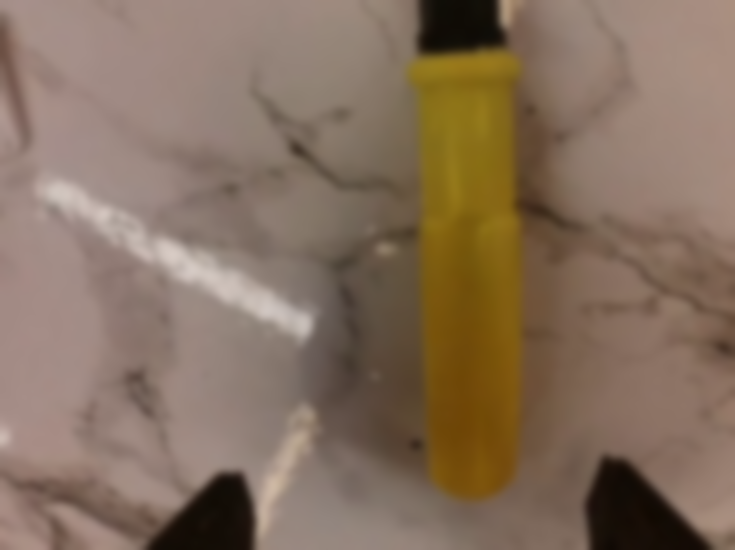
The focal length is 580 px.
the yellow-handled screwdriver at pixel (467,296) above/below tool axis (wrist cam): 35 mm up
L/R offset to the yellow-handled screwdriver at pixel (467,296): 7 mm to the right
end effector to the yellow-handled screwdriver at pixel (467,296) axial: 13 mm
